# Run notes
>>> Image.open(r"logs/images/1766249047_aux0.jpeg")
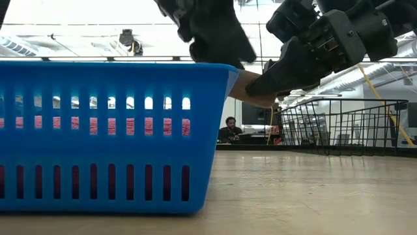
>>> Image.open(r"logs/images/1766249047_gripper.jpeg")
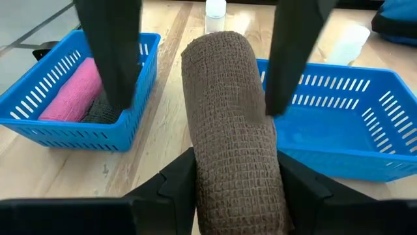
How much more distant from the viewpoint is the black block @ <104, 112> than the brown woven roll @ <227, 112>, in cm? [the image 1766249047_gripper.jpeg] 11.7 centimetres.
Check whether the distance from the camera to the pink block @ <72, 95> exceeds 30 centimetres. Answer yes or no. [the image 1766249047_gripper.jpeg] no
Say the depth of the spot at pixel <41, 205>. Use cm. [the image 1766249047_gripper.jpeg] 3.6 centimetres, roughly.
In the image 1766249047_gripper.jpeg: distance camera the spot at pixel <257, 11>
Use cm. About 44.3 centimetres from the camera.
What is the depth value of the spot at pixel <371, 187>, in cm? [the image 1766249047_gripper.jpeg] Approximately 19.1 centimetres.
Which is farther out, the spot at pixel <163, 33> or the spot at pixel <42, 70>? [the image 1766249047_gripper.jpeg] I'd go with the spot at pixel <163, 33>.
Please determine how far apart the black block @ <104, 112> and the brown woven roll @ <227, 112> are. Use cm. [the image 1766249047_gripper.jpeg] The distance is about 15.9 centimetres.
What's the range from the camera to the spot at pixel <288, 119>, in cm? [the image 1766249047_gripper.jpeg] The depth is 24.2 centimetres.
